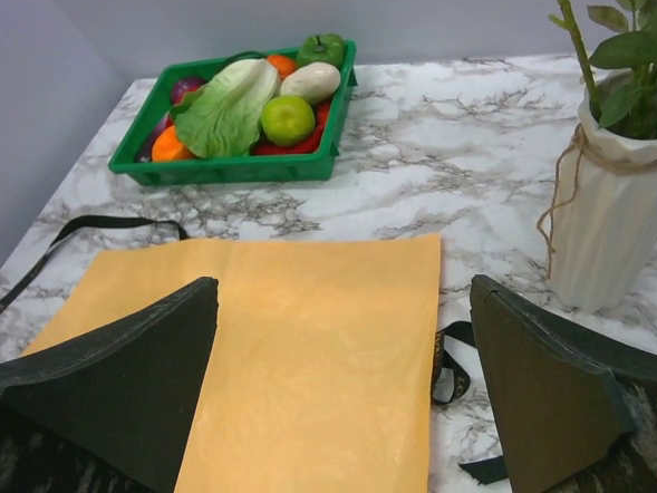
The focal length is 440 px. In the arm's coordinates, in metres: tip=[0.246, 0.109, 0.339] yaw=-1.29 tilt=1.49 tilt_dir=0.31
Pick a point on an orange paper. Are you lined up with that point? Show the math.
Orange paper: at (313, 403)
Going straight down, the gripper lands at: (448, 442)
Offset right in the image ~ -0.134 m
Offset up in the image ~ 0.044 m
Image right, in the arm's axes = (cos(yaw), sin(yaw)) = (cos(-1.29), sin(-1.29)) = (0.277, -0.961)
Image up, in the arm's axes = (-sin(yaw), cos(yaw)) = (0.961, 0.277)
Move = offset right * image right + offset up * image up = -0.134 * (0.277, -0.961) + 0.044 * (0.961, 0.277) = (0.005, 0.141) m
Target = tip + move = (0.246, 0.109) + (0.005, 0.141) = (0.251, 0.250) m
Length of the move = sqrt(0.005**2 + 0.141**2) = 0.141 m
Lined up (within 0.02 m)? 0.141 >= 0.02, so no
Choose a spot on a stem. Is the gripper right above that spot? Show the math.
Stem: at (566, 7)
Going straight down, the gripper lands at: (448, 442)
Offset right in the image ~ 0.114 m
Offset up in the image ~ 0.153 m
Image right, in the arm's axes = (cos(yaw), sin(yaw)) = (cos(-1.29), sin(-1.29)) = (0.277, -0.961)
Image up, in the arm's axes = (-sin(yaw), cos(yaw)) = (0.961, 0.277)
Move = offset right * image right + offset up * image up = 0.114 * (0.277, -0.961) + 0.153 * (0.961, 0.277) = (0.179, -0.067) m
Target = tip + move = (0.246, 0.109) + (0.179, -0.067) = (0.425, 0.042) m
Length of the move = sqrt(0.179**2 + (-0.067)**2) = 0.191 m
Lined up (within 0.02 m)? 0.191 >= 0.02, so no
